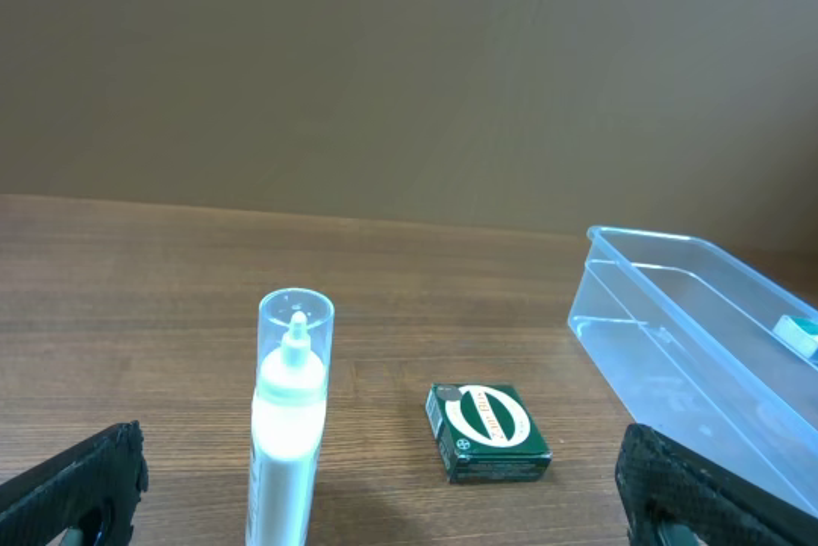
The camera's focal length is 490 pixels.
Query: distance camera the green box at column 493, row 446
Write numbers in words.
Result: twelve inches
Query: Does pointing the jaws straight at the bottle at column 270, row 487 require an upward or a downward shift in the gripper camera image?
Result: down
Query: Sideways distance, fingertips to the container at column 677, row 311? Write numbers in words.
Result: right by eight inches
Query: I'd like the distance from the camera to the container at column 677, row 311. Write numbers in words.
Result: thirteen inches
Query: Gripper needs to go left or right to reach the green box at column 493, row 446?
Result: right
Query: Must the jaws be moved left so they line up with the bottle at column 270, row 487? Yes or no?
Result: yes
